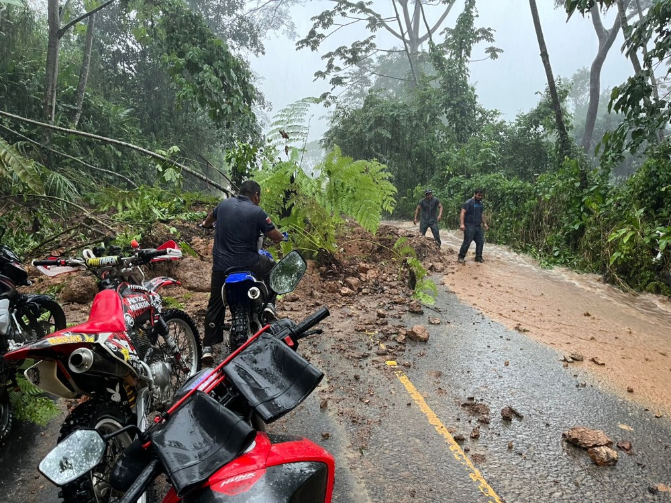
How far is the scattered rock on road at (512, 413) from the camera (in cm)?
328.1
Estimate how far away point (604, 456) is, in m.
2.736
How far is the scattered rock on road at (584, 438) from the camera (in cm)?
290.8
